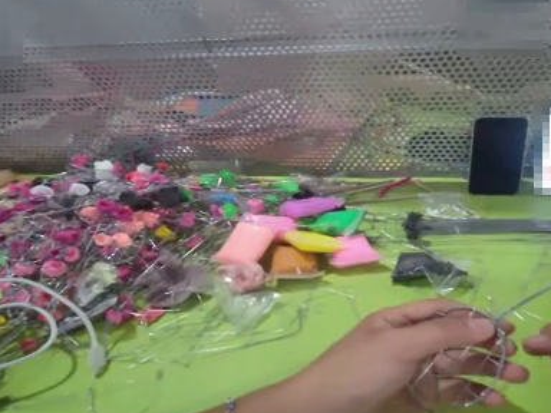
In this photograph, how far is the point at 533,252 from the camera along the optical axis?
18.95 inches

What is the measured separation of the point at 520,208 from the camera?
1.914 ft

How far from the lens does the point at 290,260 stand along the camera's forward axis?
1.610 ft

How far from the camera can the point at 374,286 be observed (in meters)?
0.46

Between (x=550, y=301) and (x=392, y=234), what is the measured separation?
198mm

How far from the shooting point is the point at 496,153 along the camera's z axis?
0.60 m

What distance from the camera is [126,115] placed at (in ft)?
3.40

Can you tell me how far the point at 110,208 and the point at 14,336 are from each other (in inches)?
7.02

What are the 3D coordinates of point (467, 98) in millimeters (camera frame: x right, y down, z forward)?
(409, -306, 917)

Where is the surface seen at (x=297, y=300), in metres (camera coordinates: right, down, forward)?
(0.023, 0.125, 0.451)

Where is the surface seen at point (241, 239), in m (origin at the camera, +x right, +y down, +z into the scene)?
(-0.037, 0.049, 0.517)

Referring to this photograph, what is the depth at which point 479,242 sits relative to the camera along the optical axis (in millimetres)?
517

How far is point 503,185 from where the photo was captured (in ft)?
2.00

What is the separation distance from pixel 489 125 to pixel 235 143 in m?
0.46

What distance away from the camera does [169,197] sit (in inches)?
21.79
